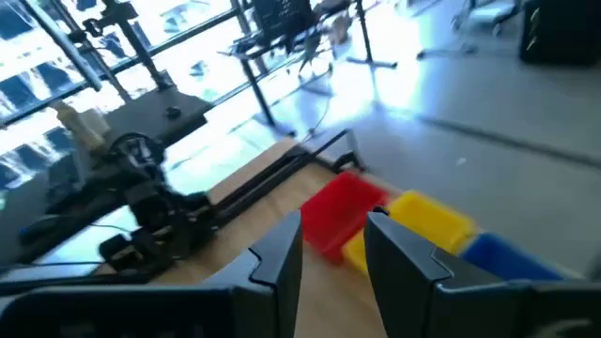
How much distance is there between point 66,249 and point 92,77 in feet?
1.71

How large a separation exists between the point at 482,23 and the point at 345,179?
3564mm

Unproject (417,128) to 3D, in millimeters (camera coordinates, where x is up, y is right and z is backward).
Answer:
(314, 830, -2246)

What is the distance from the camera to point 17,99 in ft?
8.43

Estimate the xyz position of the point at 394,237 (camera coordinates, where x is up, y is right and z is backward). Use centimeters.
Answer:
(-1.8, 2.4, -8.2)

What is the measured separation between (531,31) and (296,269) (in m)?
3.23

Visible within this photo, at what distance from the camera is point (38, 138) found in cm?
273.8

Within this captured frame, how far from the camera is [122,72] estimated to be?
8.490ft

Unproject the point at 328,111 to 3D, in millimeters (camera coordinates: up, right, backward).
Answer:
(561, 217, -2880)

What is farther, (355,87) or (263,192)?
(355,87)

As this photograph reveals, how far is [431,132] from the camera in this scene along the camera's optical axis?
2.14 metres

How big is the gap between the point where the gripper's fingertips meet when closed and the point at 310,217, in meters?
0.53

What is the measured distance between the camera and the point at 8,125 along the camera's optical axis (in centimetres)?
260.2

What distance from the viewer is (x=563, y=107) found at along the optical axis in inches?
76.32

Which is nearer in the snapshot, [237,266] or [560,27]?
[237,266]

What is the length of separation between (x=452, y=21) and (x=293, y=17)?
7.299 ft

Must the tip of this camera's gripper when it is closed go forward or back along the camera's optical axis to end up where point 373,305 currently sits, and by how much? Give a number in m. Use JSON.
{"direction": "forward", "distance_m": 0.393}

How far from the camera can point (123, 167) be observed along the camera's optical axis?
0.54 metres

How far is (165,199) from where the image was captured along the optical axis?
1.867ft

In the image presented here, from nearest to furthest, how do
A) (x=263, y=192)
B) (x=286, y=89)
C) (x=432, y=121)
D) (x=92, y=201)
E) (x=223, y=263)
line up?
(x=223, y=263)
(x=263, y=192)
(x=92, y=201)
(x=432, y=121)
(x=286, y=89)

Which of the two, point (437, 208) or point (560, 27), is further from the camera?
point (560, 27)

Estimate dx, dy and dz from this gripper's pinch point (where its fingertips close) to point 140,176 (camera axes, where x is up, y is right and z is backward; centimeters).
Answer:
(0.7, -31.1, -44.0)

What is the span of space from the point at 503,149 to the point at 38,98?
11.988 feet

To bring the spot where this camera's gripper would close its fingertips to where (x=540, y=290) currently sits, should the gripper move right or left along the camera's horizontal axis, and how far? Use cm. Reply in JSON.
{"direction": "right", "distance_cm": 1.8}

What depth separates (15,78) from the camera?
2.51 meters

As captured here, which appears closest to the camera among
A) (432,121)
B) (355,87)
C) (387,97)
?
(432,121)

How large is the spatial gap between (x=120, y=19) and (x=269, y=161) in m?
0.83
